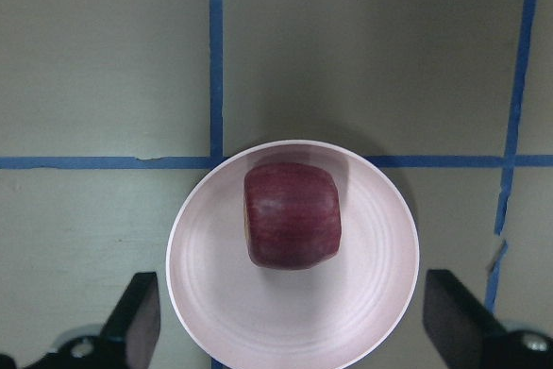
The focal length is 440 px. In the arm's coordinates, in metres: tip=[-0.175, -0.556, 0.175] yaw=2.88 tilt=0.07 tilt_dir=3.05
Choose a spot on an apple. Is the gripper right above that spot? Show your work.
Apple: at (292, 198)
Where the gripper would land: (265, 195)
Offset right in the image: about 0.017 m
Offset up in the image: about -0.003 m
Image right, in the arm's axes = (cos(yaw), sin(yaw)) = (cos(2.88), sin(2.88)) = (-0.966, 0.259)
Image up, in the arm's axes = (-sin(yaw), cos(yaw)) = (-0.259, -0.966)
Move = offset right * image right + offset up * image up = 0.017 * (-0.966, 0.259) + (-0.003) * (-0.259, -0.966) = (-0.016, 0.007) m
Target = tip + move = (-0.175, -0.556) + (-0.016, 0.007) = (-0.191, -0.549) m
Distance to move = sqrt((-0.016)^2 + 0.007^2) = 0.017 m
Lined up (within 0.02 m)? 0.017 < 0.02, so yes
